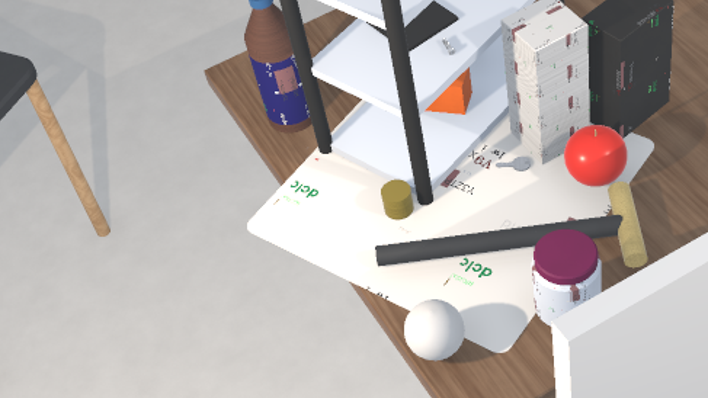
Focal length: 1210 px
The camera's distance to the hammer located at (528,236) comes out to 4.6 ft.
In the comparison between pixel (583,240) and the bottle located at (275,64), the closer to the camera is pixel (583,240).
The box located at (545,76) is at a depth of 4.6 ft.
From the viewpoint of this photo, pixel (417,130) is 4.6 ft away.
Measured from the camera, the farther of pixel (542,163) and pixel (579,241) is pixel (542,163).
